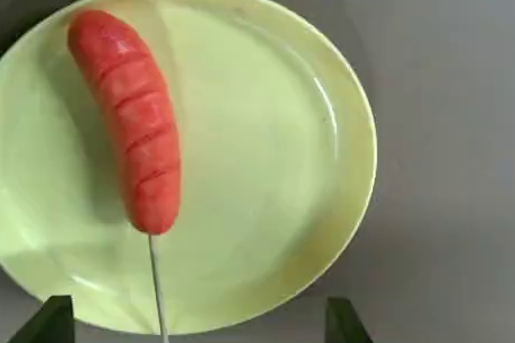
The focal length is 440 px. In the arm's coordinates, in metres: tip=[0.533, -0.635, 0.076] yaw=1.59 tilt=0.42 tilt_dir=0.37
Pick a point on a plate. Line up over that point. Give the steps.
Plate: at (279, 216)
Where the gripper would land: (187, 189)
Error right in the picture ≈ 0.049 m
Error up in the picture ≈ -0.021 m
Picture right, in the arm's axes = (cos(yaw), sin(yaw)) = (cos(1.59), sin(1.59)) = (-0.019, 1.000)
Picture up, in the arm's axes = (-sin(yaw), cos(yaw)) = (-1.000, -0.019)
Move = error right * picture right + error up * picture up = 0.049 * (-0.019, 1.000) + (-0.021) * (-1.000, -0.019) = (0.020, 0.049) m
Goal = tip + move = (0.533, -0.635) + (0.020, 0.049) = (0.553, -0.586) m
Distance to move = sqrt(0.020^2 + 0.049^2) = 0.053 m
Lined up to begin with (within 0.02 m)? 0.053 >= 0.02, so no
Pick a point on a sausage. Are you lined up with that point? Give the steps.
Sausage: at (133, 121)
Where the gripper would land: (187, 189)
Error right in the picture ≈ -0.020 m
Error up in the picture ≈ 0.051 m
Picture right, in the arm's axes = (cos(yaw), sin(yaw)) = (cos(1.59), sin(1.59)) = (-0.019, 1.000)
Picture up, in the arm's axes = (-sin(yaw), cos(yaw)) = (-1.000, -0.019)
Move = error right * picture right + error up * picture up = -0.020 * (-0.019, 1.000) + 0.051 * (-1.000, -0.019) = (-0.051, -0.021) m
Goal = tip + move = (0.533, -0.635) + (-0.051, -0.021) = (0.482, -0.656) m
Distance to move = sqrt((-0.051)^2 + (-0.021)^2) = 0.055 m
Lined up (within 0.02 m)? 0.055 >= 0.02, so no
